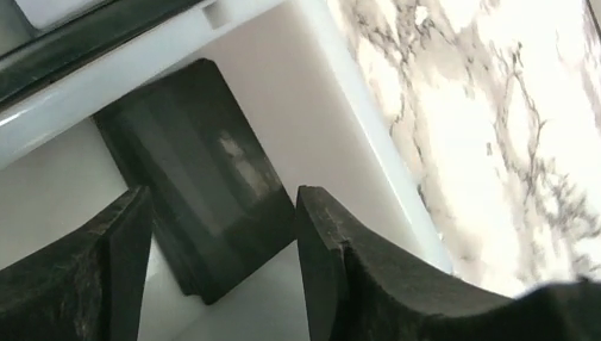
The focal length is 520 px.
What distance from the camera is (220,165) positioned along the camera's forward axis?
0.217 meters

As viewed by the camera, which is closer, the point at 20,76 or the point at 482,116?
the point at 20,76

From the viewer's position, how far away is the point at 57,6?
18.0cm

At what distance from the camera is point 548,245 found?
34.8 centimetres

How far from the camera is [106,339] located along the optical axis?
0.096 m

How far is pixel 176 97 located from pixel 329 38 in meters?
0.078

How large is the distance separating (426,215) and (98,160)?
12.1cm

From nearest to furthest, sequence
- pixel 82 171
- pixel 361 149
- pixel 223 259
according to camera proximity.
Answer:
pixel 361 149 < pixel 82 171 < pixel 223 259

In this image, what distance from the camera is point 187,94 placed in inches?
8.14

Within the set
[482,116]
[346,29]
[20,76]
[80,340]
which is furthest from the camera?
[482,116]

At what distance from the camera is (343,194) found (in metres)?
0.191

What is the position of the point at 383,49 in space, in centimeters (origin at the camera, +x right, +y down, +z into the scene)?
(4.3, -6.3, 26.9)

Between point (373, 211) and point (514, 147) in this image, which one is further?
point (514, 147)

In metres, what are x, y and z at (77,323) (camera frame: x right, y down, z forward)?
(-0.035, 0.024, 0.081)

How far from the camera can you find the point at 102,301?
94mm

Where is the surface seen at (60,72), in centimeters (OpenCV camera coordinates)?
(-5.7, -2.3, 11.6)

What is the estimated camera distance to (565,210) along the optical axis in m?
0.357

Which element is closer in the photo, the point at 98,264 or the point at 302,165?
the point at 98,264

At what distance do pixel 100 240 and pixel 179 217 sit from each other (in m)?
0.111

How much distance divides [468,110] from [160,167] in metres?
0.185

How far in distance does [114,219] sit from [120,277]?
13 millimetres

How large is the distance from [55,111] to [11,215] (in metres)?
0.084

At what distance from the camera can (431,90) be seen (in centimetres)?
28.8
